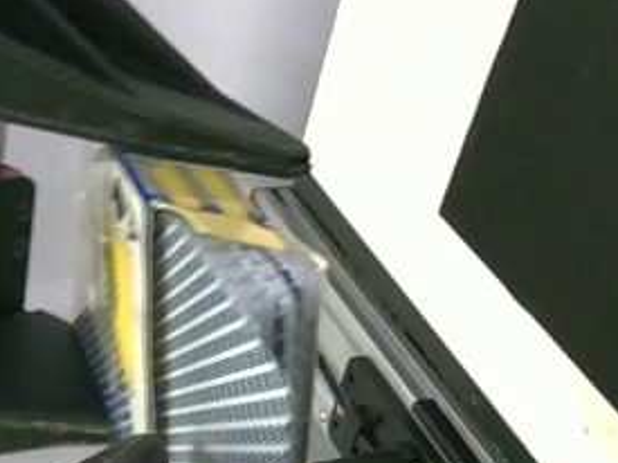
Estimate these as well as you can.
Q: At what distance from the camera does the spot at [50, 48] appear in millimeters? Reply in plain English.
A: The spot at [50, 48] sits about 202mm away.
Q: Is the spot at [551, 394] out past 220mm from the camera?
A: Yes
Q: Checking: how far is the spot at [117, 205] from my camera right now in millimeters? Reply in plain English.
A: Looks like 182mm.
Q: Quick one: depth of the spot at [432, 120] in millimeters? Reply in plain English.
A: About 505mm.
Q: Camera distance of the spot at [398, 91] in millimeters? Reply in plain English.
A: Its depth is about 533mm.
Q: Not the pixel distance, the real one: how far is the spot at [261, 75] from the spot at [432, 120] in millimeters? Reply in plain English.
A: Around 191mm.
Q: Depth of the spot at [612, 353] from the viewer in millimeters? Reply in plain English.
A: It's 379mm away.
